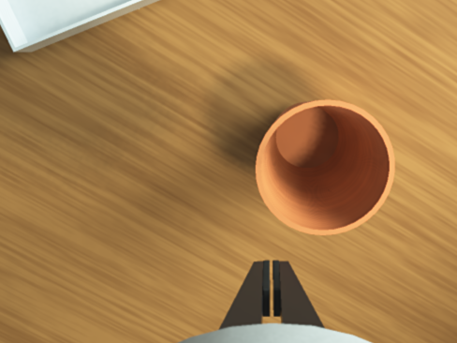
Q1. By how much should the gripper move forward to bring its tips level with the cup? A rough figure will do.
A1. about 0.16 m

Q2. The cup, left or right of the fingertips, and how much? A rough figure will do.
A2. right: 0.04 m

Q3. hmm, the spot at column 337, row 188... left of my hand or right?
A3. right

